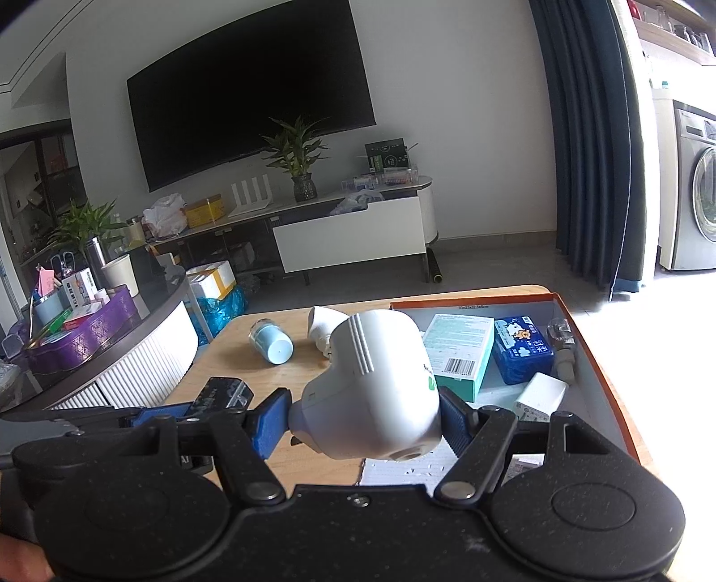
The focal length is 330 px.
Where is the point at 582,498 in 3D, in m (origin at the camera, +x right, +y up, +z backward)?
(0.043, -0.035, -0.047)

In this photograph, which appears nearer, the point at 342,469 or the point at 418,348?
the point at 418,348

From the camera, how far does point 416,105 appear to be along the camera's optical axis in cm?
132.1

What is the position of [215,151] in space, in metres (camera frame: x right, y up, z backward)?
(-0.745, 0.840, -1.469)

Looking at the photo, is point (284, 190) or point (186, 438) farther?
point (284, 190)

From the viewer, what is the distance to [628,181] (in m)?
0.77

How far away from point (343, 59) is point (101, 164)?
1.69m

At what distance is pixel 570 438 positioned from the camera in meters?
0.07

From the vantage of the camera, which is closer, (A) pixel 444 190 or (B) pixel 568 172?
(B) pixel 568 172

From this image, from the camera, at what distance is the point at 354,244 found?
1270 mm

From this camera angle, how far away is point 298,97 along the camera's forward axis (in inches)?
51.34

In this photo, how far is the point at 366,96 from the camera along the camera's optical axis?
4.243ft

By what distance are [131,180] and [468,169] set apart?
196.2cm

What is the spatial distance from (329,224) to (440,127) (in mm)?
735

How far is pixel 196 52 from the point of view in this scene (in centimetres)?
116.6

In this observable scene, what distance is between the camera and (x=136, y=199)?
166.4 centimetres

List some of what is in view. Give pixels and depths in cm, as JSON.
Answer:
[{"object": "white plug", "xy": [374, 390], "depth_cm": 10.5}]

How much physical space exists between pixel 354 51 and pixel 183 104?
92.2 centimetres
